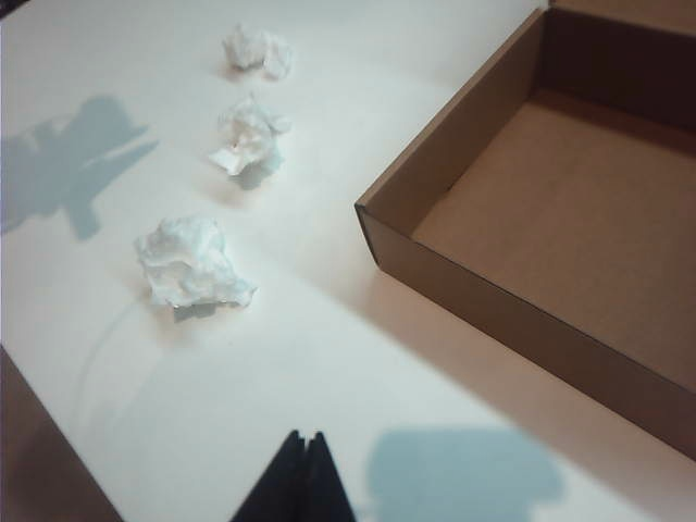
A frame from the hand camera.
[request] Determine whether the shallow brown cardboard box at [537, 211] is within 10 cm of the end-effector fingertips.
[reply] No.
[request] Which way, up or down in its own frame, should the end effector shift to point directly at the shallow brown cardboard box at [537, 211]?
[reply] Down.
